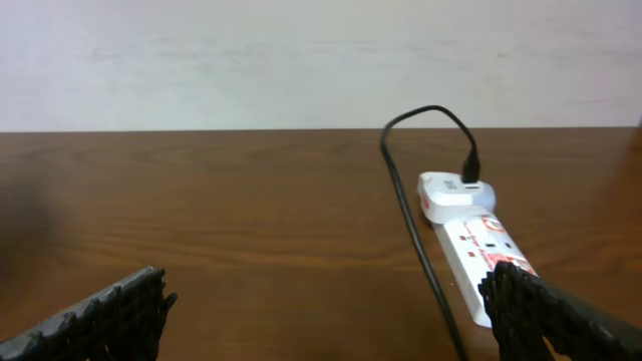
Q: Is the white adapter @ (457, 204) left or right of the gripper, and by how much? Report lengths in m.
A: right 0.139
Q: By how much should the gripper move forward to bring its tips level with the white adapter? Report lengths in m. Digits only.
A: 0.215
